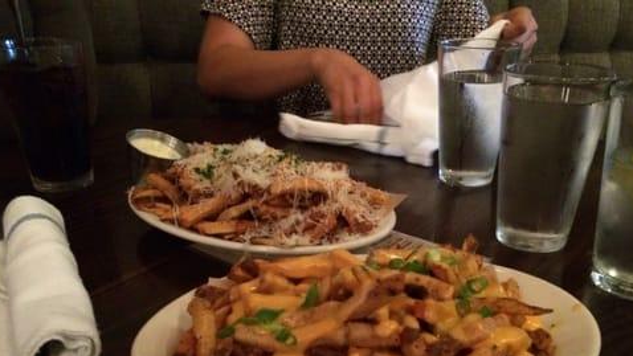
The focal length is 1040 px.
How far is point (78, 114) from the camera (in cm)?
95.8
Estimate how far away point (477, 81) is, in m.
0.968
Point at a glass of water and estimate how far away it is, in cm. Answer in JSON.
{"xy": [547, 150], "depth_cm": 81.6}
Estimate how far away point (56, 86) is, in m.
0.930
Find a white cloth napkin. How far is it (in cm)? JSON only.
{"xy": [401, 110], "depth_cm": 110.7}
